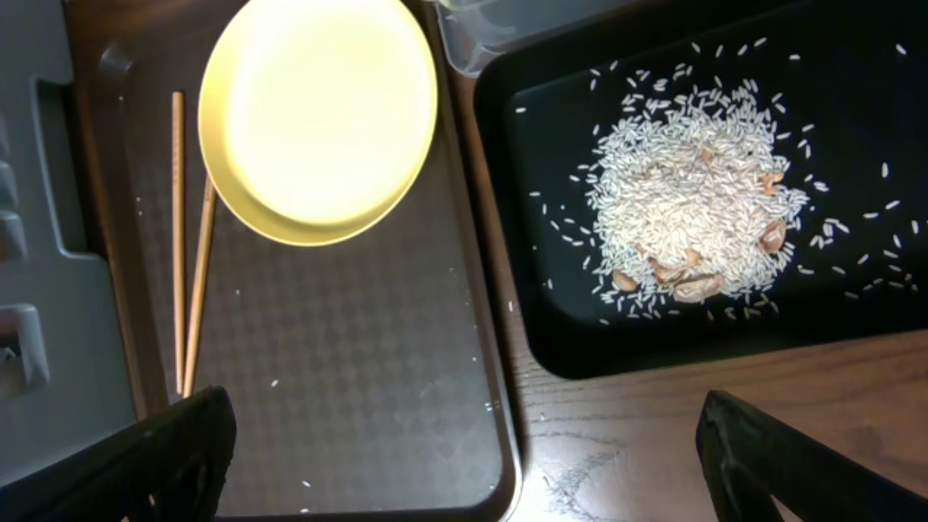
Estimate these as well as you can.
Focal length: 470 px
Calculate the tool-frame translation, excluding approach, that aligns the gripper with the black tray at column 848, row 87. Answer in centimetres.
The alignment correction needed for the black tray at column 848, row 87 in the tool frame is 20.7cm to the right and 5.1cm up.
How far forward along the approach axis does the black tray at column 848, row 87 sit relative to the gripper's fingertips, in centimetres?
It's 19.4cm.
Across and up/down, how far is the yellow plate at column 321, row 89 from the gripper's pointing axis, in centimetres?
Move the gripper 10.1cm to the left and 4.2cm up.
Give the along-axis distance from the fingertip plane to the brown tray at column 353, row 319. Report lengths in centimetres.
Estimated 21.6cm.
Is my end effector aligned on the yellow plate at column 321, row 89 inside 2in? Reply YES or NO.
NO
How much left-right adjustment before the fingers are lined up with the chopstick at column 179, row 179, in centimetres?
My estimate is 22.6cm to the left.
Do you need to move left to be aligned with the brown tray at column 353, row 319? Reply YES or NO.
YES
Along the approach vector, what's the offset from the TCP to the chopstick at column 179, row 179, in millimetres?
Around 292mm forward.
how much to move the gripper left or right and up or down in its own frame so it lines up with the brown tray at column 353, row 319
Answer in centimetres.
The alignment correction needed for the brown tray at column 353, row 319 in the gripper's own frame is 7.8cm to the left and 10.8cm down.
